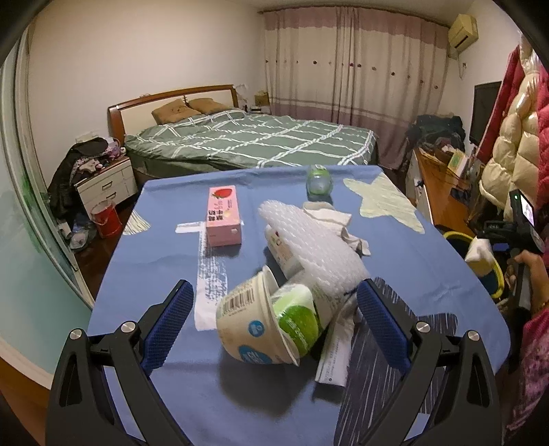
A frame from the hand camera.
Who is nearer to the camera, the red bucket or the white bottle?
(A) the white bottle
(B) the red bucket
(A) the white bottle
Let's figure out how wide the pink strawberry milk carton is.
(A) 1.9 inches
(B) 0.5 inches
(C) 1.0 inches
(A) 1.9 inches
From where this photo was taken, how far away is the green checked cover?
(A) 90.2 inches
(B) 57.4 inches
(B) 57.4 inches
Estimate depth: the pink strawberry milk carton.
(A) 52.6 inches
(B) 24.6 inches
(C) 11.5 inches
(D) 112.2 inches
(C) 11.5 inches
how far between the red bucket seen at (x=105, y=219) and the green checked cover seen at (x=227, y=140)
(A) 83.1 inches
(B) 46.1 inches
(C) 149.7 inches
(B) 46.1 inches
